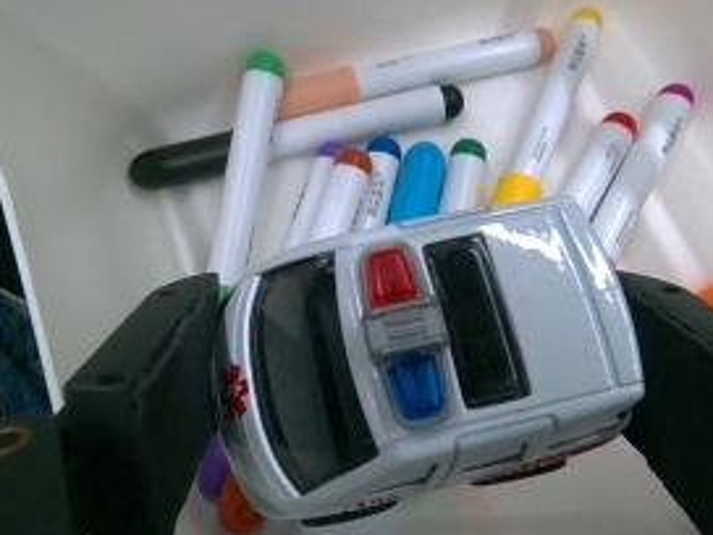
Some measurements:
Say the depth of point [562, 247]. In centimetres, please. Leave out the unit.
Answer: 8.5
Give me the range from the camera to point [352, 284]. In centimetres, please. Leave out the unit.
Answer: 8.0
Quick one: depth of point [315, 410], in centimetres? Leave out the unit.
Answer: 8.1
Out of point [659, 205] and point [412, 342], which is closer in?
Answer: point [412, 342]
Along the viewing direction, how far away is point [543, 156], in centimetres? Leave out the unit.
Answer: 22.9
how far apart point [659, 205] and point [543, 156]
In centimetres, please. Leave out the unit.
Answer: 5.1
Distance from point [562, 247] to point [352, 284], in centimetres? Leave out the unit.
Answer: 3.2
How long would a straight line from point [412, 342] to point [384, 321] be, in centimetres? Leave out the unit.
Answer: 0.5
